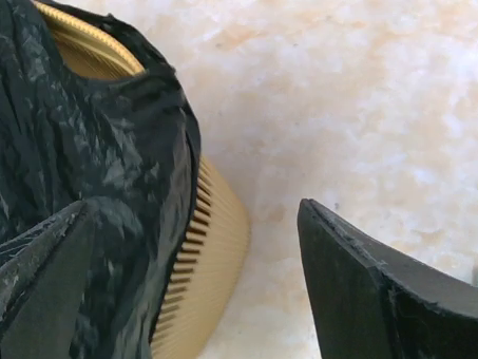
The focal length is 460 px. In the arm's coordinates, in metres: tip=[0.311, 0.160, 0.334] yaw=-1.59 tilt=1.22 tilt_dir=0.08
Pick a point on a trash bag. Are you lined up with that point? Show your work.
Trash bag: pixel (43, 138)
Where the gripper would land, going straight down: (289, 274)
Offset right in the picture ~ -0.065 m
Offset up in the picture ~ 0.033 m
Picture right, in the arm's axes = (cos(yaw), sin(yaw)) = (cos(-1.59), sin(-1.59)) = (-0.019, -1.000)
Picture up, in the arm's axes = (-sin(yaw), cos(yaw)) = (1.000, -0.019)
Move = offset right * picture right + offset up * picture up = -0.065 * (-0.019, -1.000) + 0.033 * (1.000, -0.019) = (0.034, 0.064) m
New position = tip + move = (0.311, 0.160) + (0.034, 0.064) = (0.345, 0.224) m
Length of the move = sqrt(0.034**2 + 0.064**2) = 0.072 m
Lined up (within 0.02 m)? 0.072 >= 0.02, so no
